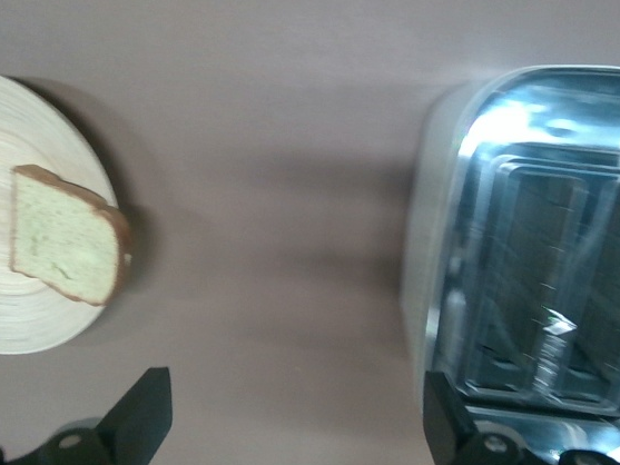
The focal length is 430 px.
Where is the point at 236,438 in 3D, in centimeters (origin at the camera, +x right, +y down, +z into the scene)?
(-8.8, 24.8, 52.4)

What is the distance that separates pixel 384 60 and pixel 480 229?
0.717 feet

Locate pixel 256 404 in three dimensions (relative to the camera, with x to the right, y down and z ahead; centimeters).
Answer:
(-6.2, 20.0, 50.8)

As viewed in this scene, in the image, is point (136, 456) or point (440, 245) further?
point (440, 245)

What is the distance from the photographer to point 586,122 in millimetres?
215

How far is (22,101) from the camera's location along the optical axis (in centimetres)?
41.5

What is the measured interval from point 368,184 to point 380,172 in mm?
15

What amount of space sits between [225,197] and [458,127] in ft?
0.868

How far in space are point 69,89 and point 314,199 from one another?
0.887 feet

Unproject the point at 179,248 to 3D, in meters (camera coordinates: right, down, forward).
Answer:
(-0.139, 0.017, 0.469)

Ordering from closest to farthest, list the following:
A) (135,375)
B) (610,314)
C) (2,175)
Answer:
(610,314) → (2,175) → (135,375)

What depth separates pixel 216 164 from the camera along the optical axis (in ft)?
1.434

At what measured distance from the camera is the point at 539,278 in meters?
0.263

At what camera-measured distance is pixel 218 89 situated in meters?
0.416

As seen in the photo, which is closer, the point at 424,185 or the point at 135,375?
the point at 424,185

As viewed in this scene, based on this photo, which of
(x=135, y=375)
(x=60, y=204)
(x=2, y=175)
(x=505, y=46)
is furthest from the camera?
(x=135, y=375)

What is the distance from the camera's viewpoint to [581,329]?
30.2cm

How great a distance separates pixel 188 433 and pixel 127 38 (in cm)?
44.7

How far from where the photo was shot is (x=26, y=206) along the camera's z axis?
444 mm

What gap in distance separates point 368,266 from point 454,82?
0.195 metres

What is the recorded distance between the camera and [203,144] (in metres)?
0.433

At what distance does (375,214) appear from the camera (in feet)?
1.404
